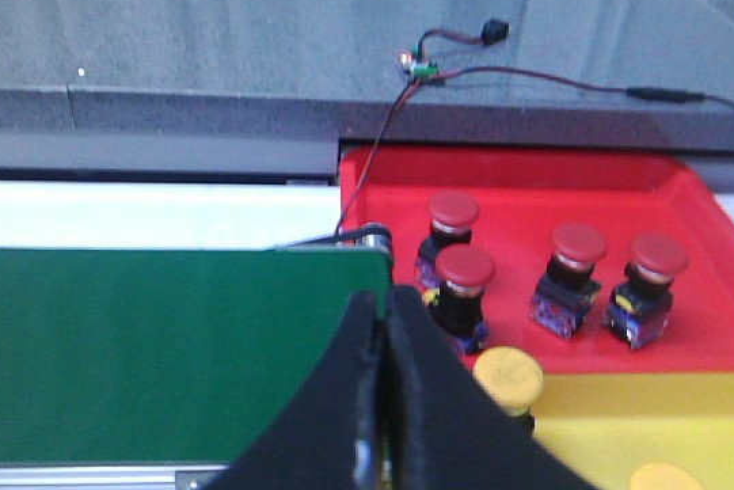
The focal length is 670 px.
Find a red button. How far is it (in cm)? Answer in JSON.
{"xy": [467, 266], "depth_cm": 42.1}
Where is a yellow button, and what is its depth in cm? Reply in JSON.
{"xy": [509, 372], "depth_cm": 35.6}
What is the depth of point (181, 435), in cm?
32.1
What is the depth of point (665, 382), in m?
0.42
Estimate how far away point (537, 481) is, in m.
0.06
